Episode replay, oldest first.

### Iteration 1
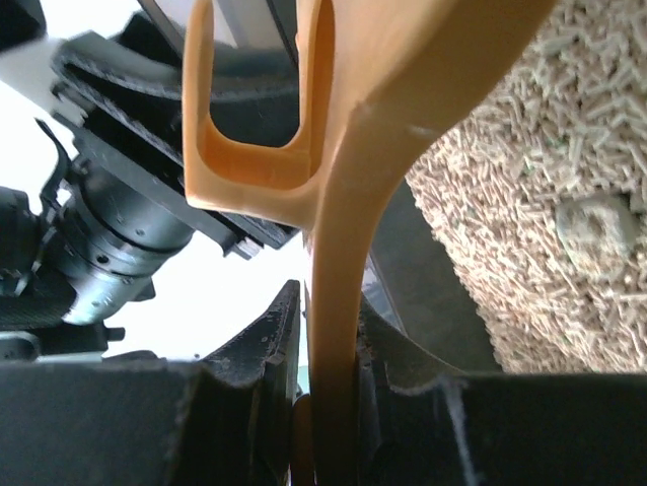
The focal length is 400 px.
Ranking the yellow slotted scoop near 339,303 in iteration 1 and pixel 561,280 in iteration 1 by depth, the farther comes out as pixel 561,280 in iteration 1.
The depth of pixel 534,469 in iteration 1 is 1.1 inches.

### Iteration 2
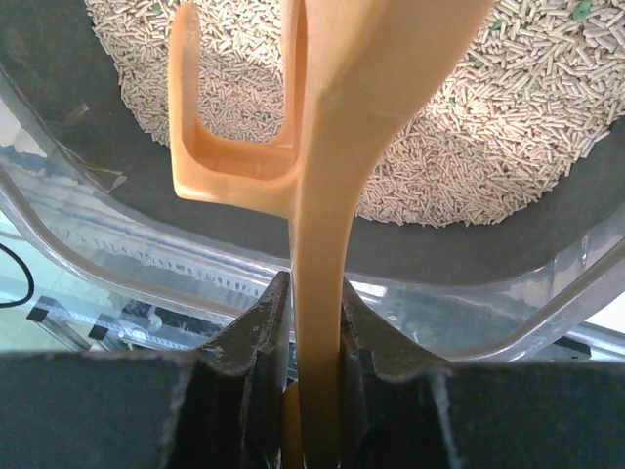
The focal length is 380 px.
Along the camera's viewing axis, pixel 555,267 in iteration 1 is 5.2 inches out.
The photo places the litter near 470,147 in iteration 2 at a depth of 7.3 inches.
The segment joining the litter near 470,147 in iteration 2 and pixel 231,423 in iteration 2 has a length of 6.8 inches.
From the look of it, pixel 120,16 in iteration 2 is 6.8 inches from the camera.
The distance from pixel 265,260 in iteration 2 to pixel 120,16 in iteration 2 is 5.5 inches.
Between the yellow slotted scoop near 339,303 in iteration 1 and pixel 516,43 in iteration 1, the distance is 2.0 inches.
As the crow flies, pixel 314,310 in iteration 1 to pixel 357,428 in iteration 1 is 1.2 inches.
